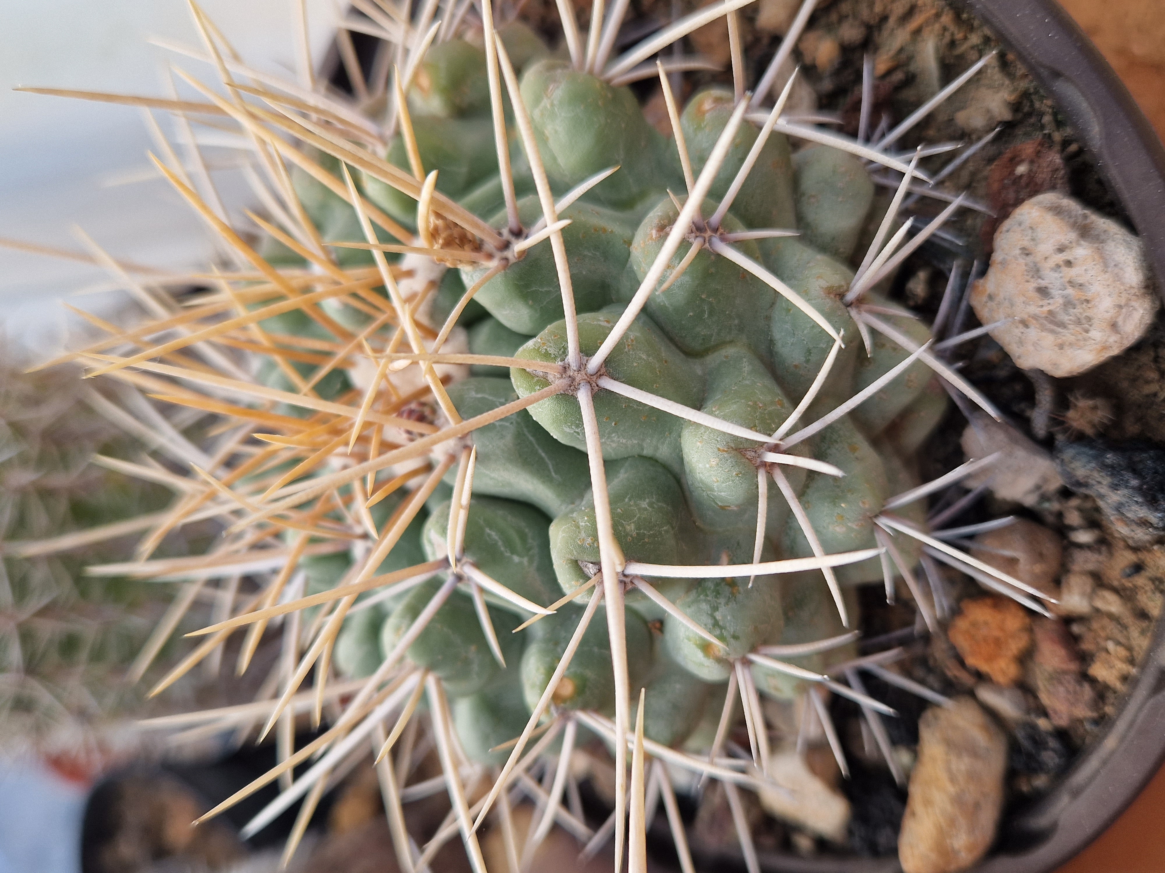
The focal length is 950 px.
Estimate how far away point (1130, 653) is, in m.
0.114
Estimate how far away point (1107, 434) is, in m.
0.113
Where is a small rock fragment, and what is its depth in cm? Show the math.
Location: (1064, 287)
Opposite edges: (1015, 212), (1110, 356)
Apparent size = sqrt((1110 - 1015)**2 + (356 - 212)**2) = 173 px
True size ~ 1.9 cm
Depth = focal length * true size / apparent size = 950 * 1.9 / 173 = 10.4 cm
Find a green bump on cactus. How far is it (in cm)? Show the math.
Location: (732, 453)
Opposite edges: (732, 525), (739, 346)
Apparent size = sqrt((739 - 732)**2 + (525 - 346)**2) = 179 px
True size ~ 1.8 cm
Depth = focal length * true size / apparent size = 950 * 1.8 / 179 = 9.6 cm
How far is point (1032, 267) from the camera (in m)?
0.109
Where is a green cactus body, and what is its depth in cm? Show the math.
Location: (641, 445)
Opposite edges: (629, 90), (653, 736)
Apparent size = sqrt((653 - 629)**2 + (736 - 90)**2) = 646 px
True size ~ 7.5 cm
Depth = focal length * true size / apparent size = 950 * 7.5 / 646 = 11.0 cm
